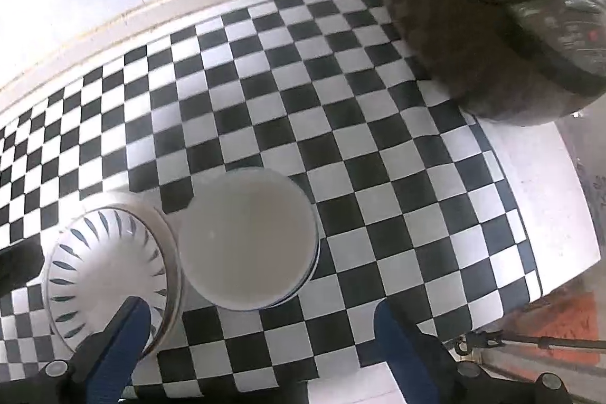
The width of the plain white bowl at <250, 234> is 10.6cm.
